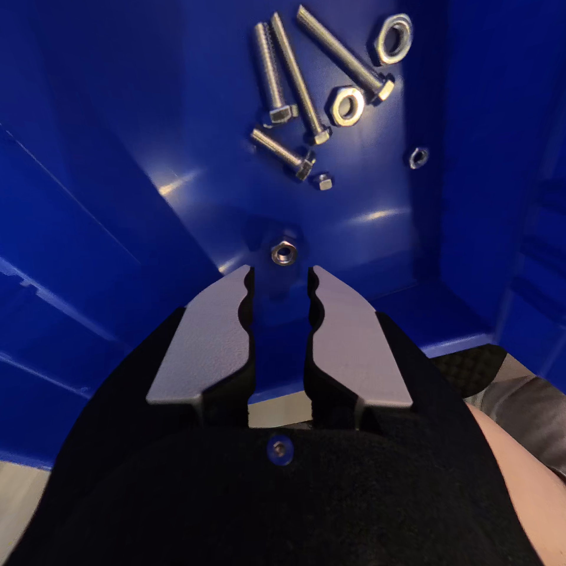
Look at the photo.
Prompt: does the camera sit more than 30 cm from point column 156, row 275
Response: no

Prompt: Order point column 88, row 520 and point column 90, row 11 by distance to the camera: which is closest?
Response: point column 88, row 520

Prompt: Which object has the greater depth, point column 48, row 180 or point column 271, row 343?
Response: point column 271, row 343

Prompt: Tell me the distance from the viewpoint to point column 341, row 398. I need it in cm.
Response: 6.6 cm

